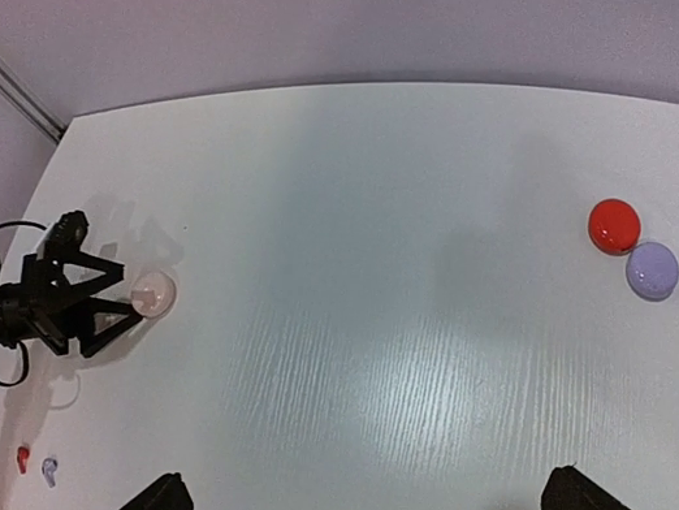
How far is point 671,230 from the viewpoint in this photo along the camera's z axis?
328mm

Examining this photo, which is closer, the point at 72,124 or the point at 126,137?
the point at 126,137

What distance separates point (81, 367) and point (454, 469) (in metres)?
0.40

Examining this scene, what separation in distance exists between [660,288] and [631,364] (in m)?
0.07

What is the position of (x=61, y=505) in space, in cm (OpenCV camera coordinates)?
(-30.6, 26.6, 36.3)

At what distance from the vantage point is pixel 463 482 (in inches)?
11.58

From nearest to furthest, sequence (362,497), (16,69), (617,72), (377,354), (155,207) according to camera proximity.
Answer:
(362,497) → (377,354) → (617,72) → (155,207) → (16,69)

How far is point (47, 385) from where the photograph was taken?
43.2 cm

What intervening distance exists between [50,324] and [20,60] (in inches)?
19.21

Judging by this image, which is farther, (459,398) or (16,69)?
(16,69)

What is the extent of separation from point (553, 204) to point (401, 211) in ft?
0.47

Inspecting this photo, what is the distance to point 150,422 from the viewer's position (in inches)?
14.95

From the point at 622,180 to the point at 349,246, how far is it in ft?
0.90

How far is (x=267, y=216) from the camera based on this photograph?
445 mm

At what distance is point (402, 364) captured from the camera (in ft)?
1.14

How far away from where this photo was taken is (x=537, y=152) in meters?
0.40

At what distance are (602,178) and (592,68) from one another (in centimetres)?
13.6

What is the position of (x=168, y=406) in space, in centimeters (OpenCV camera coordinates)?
(-16.3, 14.1, 38.3)

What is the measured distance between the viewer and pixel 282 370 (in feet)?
1.22

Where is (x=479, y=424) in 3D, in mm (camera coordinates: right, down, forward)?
(106, 129, 310)

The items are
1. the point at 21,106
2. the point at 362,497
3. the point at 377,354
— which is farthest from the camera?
the point at 21,106

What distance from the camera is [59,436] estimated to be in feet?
1.31

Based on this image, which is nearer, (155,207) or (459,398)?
(459,398)
